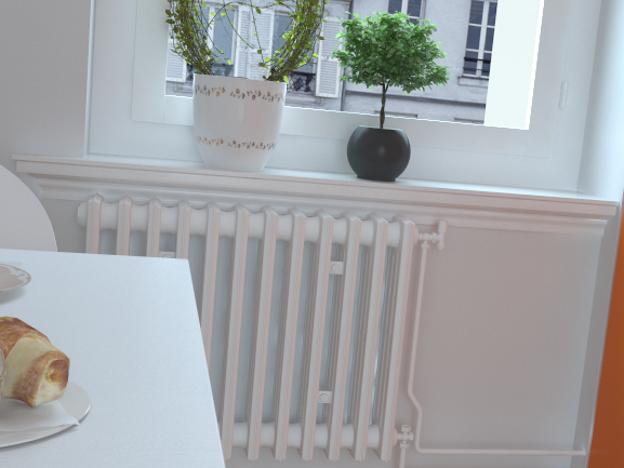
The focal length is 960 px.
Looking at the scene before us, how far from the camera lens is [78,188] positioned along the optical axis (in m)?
2.18

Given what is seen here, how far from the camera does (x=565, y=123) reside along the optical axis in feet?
8.36

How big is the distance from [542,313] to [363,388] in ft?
1.74

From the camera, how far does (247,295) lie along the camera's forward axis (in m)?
2.30

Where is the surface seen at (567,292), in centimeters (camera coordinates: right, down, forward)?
(66, 15, 243)

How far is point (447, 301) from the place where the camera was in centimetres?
238

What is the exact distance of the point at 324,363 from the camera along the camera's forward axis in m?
2.35

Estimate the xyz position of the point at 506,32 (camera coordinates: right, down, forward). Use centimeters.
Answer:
(50, -52, 247)

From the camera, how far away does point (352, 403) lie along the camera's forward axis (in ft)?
7.64

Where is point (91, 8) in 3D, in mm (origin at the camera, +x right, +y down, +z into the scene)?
(-486, -499, 2172)

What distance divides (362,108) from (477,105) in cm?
31

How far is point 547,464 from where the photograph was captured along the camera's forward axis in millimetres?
2492

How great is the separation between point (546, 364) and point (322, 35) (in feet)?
3.34

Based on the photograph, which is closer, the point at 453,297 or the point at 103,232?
the point at 103,232

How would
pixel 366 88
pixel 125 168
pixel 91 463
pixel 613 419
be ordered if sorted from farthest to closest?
pixel 366 88 → pixel 613 419 → pixel 125 168 → pixel 91 463

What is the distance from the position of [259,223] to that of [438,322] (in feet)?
1.77

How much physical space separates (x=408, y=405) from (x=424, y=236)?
45 cm

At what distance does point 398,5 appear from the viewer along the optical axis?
242 centimetres

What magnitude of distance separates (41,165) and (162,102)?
0.36m

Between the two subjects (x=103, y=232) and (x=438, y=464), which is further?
(x=438, y=464)

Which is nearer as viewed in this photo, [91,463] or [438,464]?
[91,463]

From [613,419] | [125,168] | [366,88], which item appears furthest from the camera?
[366,88]

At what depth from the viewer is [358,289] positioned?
2.34 metres
